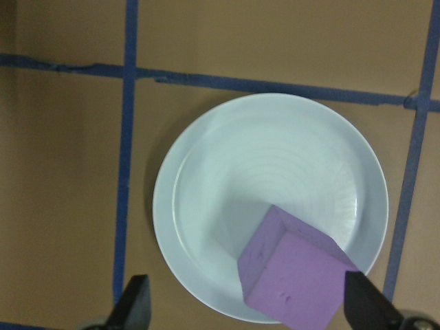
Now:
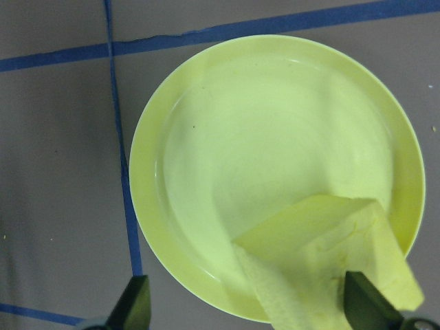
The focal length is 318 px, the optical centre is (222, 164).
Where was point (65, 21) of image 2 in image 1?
[73, 299]
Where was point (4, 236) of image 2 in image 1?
out of view
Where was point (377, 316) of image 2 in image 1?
on the gripper
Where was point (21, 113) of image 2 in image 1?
out of view
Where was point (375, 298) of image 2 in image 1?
on the gripper
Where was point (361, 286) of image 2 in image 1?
on the gripper
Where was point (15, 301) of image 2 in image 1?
out of view
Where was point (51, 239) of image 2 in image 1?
out of view
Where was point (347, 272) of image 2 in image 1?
on the gripper
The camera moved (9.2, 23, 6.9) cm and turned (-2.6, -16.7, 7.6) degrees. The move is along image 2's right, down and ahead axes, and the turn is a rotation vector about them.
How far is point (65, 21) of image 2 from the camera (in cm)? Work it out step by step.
In image 1: (73, 299)
Lens distortion: small
Corrected for the turn = (73, 299) rotated by (2.6, 16.7, -7.6) degrees = (192, 284)
Shift in y = 284 - 21 = 263 px
Pixels from centre = 284 - 164 = 120 px
Depth = (focal length × move down - pixels from centre × move ahead) / shift = (318 × 23 - 120 × 6.9) / 263 = (7314 - 828) / 263 = 6486 / 263 = 24.7 cm
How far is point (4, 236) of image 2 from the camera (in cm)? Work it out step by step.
In image 1: out of view, so can't triangulate
Depth ≈ 31.5 cm
